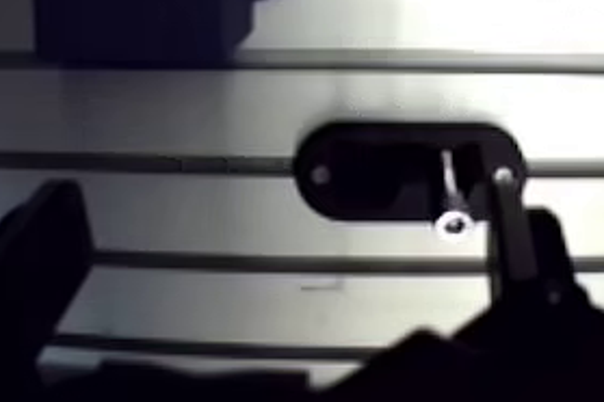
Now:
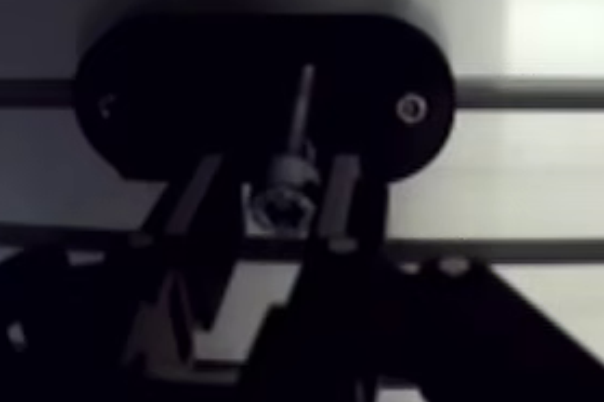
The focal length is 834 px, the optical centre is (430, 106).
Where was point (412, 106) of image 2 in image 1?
[503, 175]
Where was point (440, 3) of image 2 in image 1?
[514, 117]
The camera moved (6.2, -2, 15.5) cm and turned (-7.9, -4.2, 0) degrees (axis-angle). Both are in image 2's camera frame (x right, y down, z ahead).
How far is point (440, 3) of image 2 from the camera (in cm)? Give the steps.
Same point in image 1: (514, 117)
Lens distortion: small
With the camera's turn undone = (514, 117) rotated by (7.9, 4.2, 0) degrees = (577, 1)
Parallax in x = 577 - 440 = 137 px
Pixels from centre = 577 - 430 = 147 px
Depth = (focal length * move right - pixels from centre * move ahead) / parallax = (834 * 6.2 - 147 * 15.5) / 137 = (5170.8 - 2278.5) / 137 = 2892.3 / 137 = 21.1 cm
